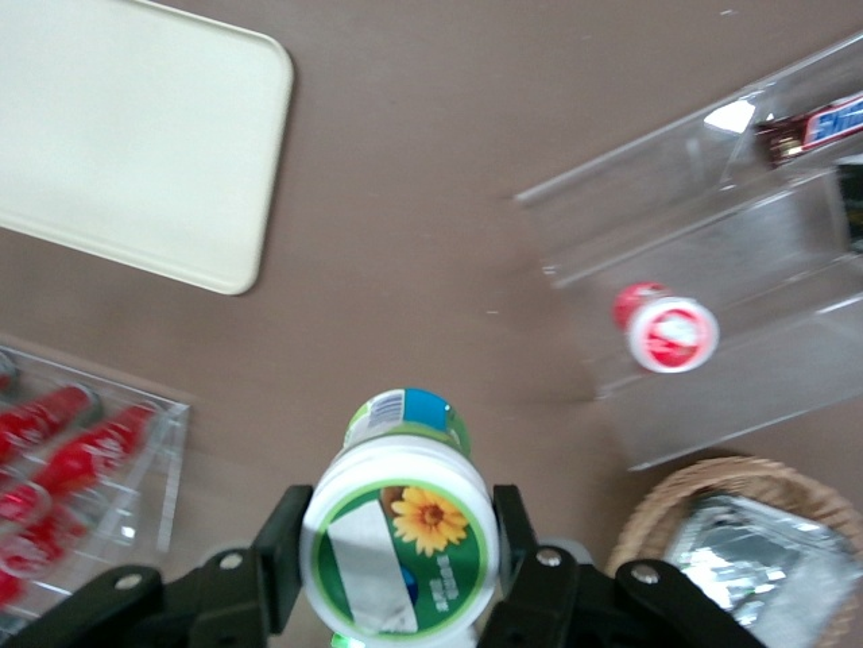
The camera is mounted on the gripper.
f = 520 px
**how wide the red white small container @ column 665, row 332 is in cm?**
5.5 cm

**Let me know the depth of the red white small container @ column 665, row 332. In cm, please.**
37.2 cm

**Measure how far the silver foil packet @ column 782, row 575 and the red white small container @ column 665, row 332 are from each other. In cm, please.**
35.8 cm

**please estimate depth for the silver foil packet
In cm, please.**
53.3 cm

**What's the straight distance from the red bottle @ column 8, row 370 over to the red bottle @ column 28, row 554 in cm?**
28.7 cm

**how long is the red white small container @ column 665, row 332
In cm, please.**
8.4 cm

